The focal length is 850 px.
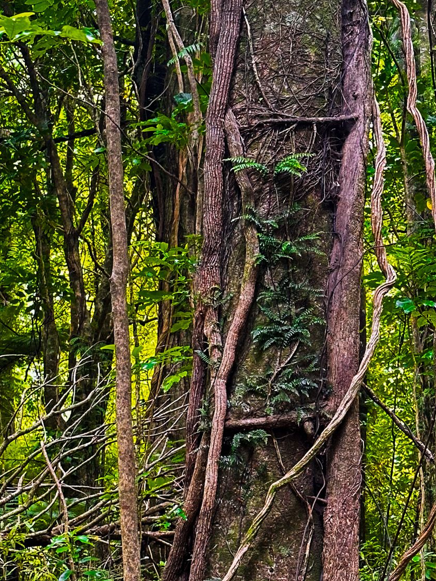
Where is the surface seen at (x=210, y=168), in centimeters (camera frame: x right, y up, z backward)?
(-4, 70, -490)

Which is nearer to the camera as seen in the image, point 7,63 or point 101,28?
point 101,28

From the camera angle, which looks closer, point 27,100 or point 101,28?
point 101,28

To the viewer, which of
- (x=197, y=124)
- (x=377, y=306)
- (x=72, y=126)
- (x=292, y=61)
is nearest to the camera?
(x=377, y=306)

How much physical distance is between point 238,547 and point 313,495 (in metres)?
0.48

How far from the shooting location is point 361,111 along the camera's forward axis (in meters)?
4.93

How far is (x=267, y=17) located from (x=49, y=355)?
5.00 metres

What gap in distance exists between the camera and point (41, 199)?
31.5ft

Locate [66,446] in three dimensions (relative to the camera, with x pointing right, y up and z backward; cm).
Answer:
(-130, -135, -731)

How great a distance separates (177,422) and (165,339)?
73 cm

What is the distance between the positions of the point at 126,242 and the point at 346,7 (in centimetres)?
195

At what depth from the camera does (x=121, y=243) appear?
5012 mm

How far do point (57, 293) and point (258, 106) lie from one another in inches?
233

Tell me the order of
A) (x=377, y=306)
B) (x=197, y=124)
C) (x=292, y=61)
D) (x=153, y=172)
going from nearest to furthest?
(x=377, y=306) → (x=292, y=61) → (x=197, y=124) → (x=153, y=172)

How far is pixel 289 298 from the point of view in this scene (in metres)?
4.67

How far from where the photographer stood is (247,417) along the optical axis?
14.8 feet

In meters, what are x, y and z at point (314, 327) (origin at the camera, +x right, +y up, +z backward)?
(0.53, -0.20, -4.66)

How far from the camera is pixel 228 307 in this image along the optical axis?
4724 millimetres

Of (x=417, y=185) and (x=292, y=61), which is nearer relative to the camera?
(x=292, y=61)

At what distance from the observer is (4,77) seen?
8.26 metres

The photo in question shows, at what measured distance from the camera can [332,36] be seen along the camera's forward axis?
5076mm

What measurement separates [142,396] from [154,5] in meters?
4.08

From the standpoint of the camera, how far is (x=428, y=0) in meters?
3.62
